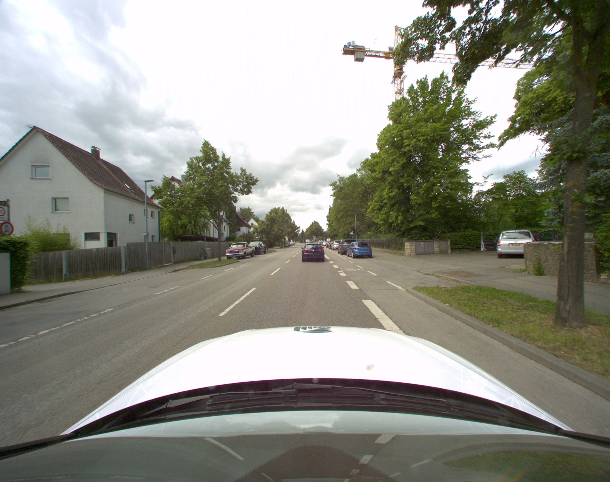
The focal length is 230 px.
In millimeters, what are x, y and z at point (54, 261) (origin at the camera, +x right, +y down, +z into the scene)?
(-15637, 1333, 14003)

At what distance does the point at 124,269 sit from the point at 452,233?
24.0 m

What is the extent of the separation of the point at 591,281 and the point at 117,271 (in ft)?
70.9

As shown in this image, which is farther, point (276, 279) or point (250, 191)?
point (250, 191)

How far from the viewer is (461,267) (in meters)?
10.8

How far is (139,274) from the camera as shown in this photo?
14111 millimetres

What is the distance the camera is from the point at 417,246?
59.7ft

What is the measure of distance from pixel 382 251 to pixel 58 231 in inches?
1107

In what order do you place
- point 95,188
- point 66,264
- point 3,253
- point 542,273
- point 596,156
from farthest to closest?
point 95,188 > point 66,264 > point 596,156 > point 3,253 > point 542,273

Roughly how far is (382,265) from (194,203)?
14646mm

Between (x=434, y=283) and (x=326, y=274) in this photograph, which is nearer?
(x=434, y=283)

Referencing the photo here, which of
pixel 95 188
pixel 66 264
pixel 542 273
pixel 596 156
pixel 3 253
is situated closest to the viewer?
pixel 542 273

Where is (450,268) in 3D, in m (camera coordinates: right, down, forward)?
(6.62, 1.35, 10.73)

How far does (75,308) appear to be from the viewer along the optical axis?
244 inches

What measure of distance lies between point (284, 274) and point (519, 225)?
23300 mm

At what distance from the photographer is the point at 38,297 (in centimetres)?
779

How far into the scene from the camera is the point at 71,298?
25.5 ft

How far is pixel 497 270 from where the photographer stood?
9159mm

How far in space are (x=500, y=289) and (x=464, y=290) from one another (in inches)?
39.6

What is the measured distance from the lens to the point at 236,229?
178 feet

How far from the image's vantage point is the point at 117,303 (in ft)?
21.1

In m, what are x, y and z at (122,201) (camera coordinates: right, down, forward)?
(-16.74, -3.41, 20.42)

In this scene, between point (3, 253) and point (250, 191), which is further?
point (250, 191)
